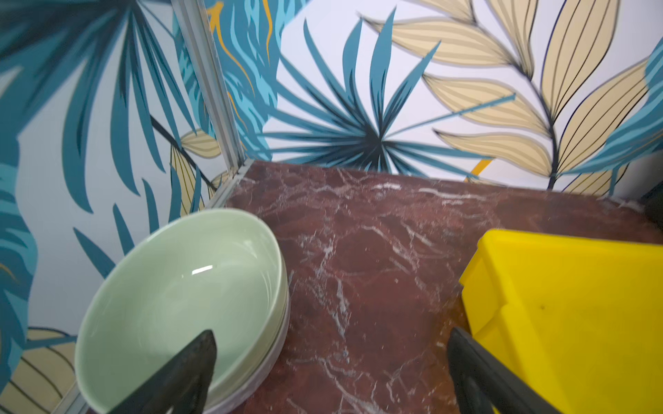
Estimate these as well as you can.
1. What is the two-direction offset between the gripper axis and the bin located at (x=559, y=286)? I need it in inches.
10.5 in to the right, 4.4 in down.
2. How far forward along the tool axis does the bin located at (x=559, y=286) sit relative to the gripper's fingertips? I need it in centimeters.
Roughly 13.6 cm.
